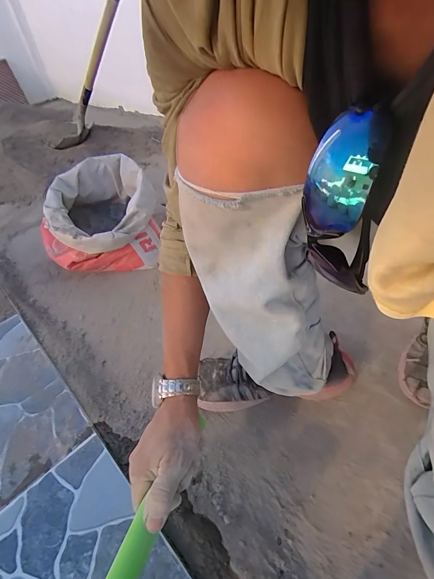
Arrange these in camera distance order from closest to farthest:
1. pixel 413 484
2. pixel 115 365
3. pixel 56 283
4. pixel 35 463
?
1. pixel 413 484
2. pixel 35 463
3. pixel 115 365
4. pixel 56 283

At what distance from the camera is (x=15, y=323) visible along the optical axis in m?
0.69

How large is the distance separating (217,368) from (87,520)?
0.28m

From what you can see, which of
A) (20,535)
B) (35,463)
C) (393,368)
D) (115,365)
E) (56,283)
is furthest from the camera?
(56,283)

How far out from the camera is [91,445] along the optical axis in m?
0.48

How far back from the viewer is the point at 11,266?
86.4cm

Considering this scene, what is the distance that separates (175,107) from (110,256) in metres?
0.58

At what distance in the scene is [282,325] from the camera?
34.4 cm

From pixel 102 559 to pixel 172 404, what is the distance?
22.5 centimetres

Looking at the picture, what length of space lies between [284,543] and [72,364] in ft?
1.55

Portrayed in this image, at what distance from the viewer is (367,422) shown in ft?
1.64

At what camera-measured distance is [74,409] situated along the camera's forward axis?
53.2cm

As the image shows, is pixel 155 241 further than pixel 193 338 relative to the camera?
Yes

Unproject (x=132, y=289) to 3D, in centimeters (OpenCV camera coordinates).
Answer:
(-21.7, -0.1, 78.1)

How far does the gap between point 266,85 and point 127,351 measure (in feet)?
1.88

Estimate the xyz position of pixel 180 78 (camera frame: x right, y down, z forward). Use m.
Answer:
(-0.027, -0.156, 0.226)

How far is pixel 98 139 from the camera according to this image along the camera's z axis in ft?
4.69

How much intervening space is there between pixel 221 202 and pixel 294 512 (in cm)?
42.9

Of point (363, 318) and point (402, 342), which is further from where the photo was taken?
point (363, 318)

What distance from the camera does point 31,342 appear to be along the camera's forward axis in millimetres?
644

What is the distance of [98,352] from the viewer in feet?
2.12

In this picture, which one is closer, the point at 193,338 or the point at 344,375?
the point at 193,338

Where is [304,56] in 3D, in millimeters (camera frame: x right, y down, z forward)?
(49, -130, 171)
